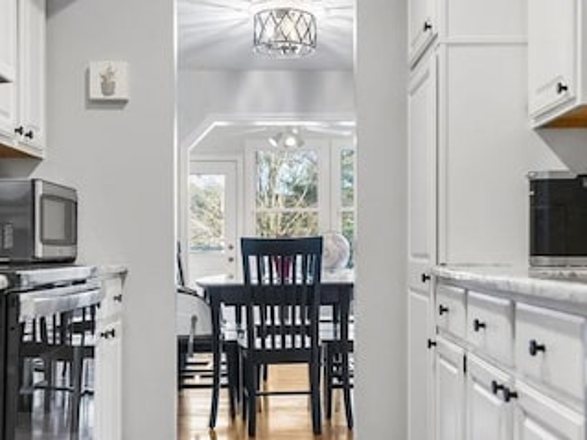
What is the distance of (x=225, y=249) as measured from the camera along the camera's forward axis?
7.86 metres

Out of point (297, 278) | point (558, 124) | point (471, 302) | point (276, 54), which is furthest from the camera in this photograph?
point (276, 54)

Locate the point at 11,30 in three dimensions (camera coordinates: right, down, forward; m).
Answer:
(-1.07, -0.72, 2.91)

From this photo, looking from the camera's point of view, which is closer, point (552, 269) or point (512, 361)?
point (512, 361)

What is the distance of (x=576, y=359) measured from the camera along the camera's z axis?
137cm

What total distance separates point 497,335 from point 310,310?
2142 millimetres

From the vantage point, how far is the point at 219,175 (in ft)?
26.1

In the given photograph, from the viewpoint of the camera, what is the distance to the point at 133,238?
10.7 feet

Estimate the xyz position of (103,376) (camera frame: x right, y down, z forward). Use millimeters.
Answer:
(-724, 598, 2858)

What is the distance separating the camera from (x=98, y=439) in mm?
2778

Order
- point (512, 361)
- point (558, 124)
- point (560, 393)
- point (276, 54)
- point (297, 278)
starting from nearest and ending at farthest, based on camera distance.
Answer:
point (560, 393)
point (512, 361)
point (558, 124)
point (297, 278)
point (276, 54)

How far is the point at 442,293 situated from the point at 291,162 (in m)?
5.46

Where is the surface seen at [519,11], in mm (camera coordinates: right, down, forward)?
(800, -733, 2750)

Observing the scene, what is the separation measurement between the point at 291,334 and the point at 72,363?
6.05 feet

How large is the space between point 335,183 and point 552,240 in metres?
5.47

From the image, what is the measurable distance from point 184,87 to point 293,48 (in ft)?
7.16

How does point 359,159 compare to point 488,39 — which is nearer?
point 488,39

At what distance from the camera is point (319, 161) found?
7918 millimetres

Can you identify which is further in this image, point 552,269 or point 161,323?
point 161,323

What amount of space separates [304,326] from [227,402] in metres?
1.18

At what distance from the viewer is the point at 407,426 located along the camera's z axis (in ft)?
10.5

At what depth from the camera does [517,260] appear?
2685mm

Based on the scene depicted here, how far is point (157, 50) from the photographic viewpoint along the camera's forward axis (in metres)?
3.31
